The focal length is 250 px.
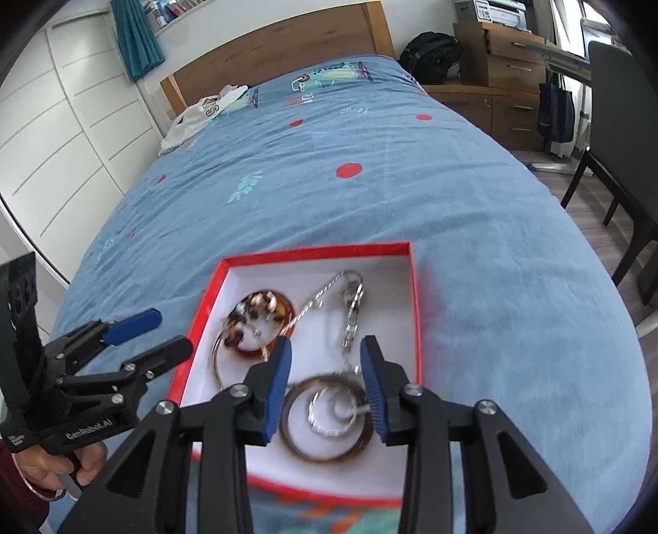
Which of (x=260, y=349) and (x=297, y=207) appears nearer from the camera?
(x=260, y=349)

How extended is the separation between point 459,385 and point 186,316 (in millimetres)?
292

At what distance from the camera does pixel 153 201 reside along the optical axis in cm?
59.2

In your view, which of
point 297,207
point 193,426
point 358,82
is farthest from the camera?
point 358,82

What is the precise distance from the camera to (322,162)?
0.425 metres

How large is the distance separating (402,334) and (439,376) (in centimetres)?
4.9

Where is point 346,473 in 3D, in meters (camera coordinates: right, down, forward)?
(0.015, 0.143, 0.143)

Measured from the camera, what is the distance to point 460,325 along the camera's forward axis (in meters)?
0.182

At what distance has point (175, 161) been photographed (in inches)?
32.87

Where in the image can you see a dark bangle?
(294,442)

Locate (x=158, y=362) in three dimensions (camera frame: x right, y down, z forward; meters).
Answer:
(-0.102, 0.052, 0.124)

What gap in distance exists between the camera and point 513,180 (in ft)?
0.916

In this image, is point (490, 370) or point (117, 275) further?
point (117, 275)

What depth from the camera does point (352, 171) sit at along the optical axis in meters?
0.378

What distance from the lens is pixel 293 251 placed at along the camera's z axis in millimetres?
248

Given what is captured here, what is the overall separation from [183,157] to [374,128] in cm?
77.7

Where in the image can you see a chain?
[320,297]

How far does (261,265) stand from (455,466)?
0.259 meters

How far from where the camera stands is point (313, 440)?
0.165 meters
